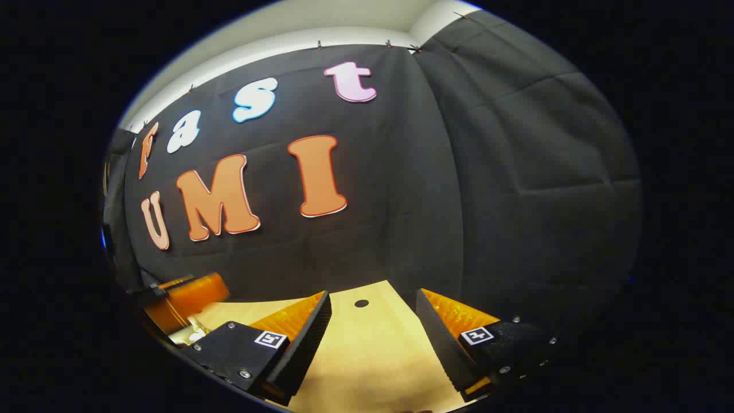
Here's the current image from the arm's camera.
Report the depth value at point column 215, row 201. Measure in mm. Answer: 489 millimeters
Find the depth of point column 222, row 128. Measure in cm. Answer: 44.9 centimeters
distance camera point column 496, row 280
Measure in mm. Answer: 478 millimeters
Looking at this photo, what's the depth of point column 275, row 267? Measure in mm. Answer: 604 millimeters
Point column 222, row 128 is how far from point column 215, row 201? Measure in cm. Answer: 31.1 centimeters
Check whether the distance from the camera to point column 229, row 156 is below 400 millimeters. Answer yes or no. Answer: no
